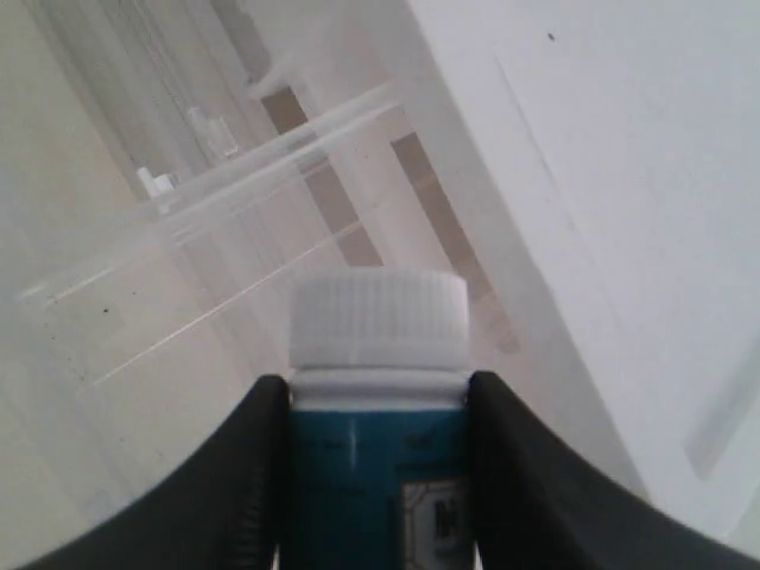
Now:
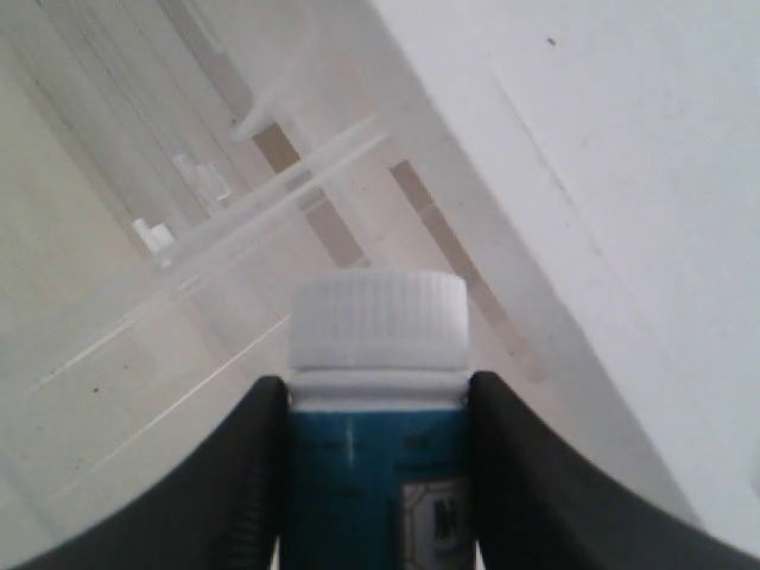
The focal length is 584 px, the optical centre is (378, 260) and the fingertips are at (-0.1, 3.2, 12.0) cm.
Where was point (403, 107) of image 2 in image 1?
[414, 81]
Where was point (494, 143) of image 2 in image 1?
[493, 123]
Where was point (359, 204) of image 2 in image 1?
[358, 171]
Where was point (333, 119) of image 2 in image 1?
[344, 86]
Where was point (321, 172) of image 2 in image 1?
[325, 135]
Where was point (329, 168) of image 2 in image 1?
[334, 131]
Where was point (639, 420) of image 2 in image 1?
[604, 401]
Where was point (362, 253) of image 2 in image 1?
[357, 218]
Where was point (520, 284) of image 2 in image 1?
[507, 259]
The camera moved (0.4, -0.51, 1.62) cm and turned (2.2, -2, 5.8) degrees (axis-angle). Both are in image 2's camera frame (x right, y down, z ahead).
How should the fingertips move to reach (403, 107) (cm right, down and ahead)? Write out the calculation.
In image 1: (414, 81)
Lens distortion: small
Without the rotation = (414, 81) rotated by (-2.2, 2, -5.8) degrees = (417, 101)
Shift in x = 417 − 403 = 14 px
Pixels from centre = 417 − 378 = 39 px
Depth = (focal length × move right − pixels from centre × move ahead) / shift = (584 × 0.4 − 39 × 1.62) / 14 = (233.6 − 63.18) / 14 = 170.42 / 14 = 12.2 cm
Right of the camera = (x − centre x) × depth / focal length = (403 − 378) × 12.2 / 584 = 0.5 cm
Down from the camera = (y − centre y) × depth / focal length = (107 − 260) × 12.2 / 584 = -3.2 cm
Offset = (right, down, depth) − fingertips = (0.5, -3.2, 12.2) − (-0.1, 3.2, 12.0) = (0.6, -6.4, 0.2) cm
Is that point where the fingertips would close? no
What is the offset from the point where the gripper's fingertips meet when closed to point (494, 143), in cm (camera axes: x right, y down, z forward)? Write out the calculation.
In image 1: (493, 123)
Lens distortion: small
Without the rotation = (493, 123) rotated by (-2.2, 2, -5.8) degrees = (500, 134)
Shift in y = 134 − 143 = -9 px, too small to triangulate
Depth ≈ 12.6 cm
Right of the camera = (x − centre x) × depth / focal length = (494 − 378) × 12.6 / 584 = 2.5 cm
Down from the camera = (y − centre y) × depth / focal length = (143 − 260) × 12.6 / 584 = -2.5 cm
Offset = (right, down, depth) − fingertips = (2.5, -2.5, 12.6) − (-0.1, 3.2, 12.0) = (2.6, -5.7, 0.6) cm
Is that point where the fingertips would close? no
